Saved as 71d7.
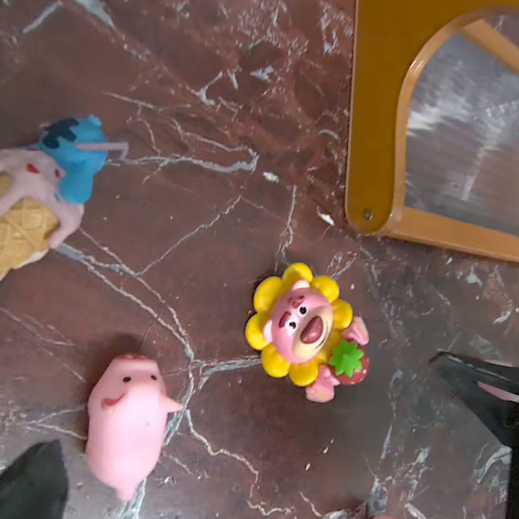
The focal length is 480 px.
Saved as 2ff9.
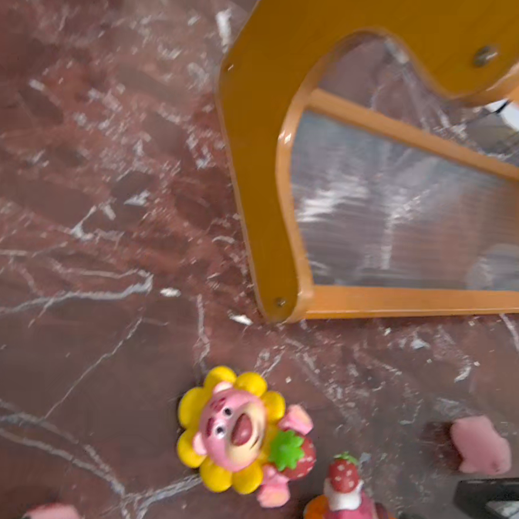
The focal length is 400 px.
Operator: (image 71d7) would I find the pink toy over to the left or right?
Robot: left
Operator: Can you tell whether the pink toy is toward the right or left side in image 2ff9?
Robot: right
